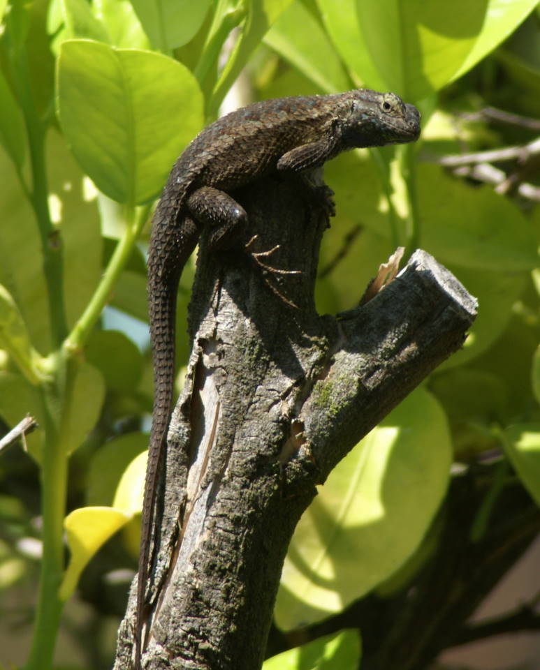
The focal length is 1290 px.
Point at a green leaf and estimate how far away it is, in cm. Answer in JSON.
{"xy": [367, 514], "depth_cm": 29.8}
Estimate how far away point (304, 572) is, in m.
0.29
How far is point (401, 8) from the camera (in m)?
0.30
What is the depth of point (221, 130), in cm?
30.5
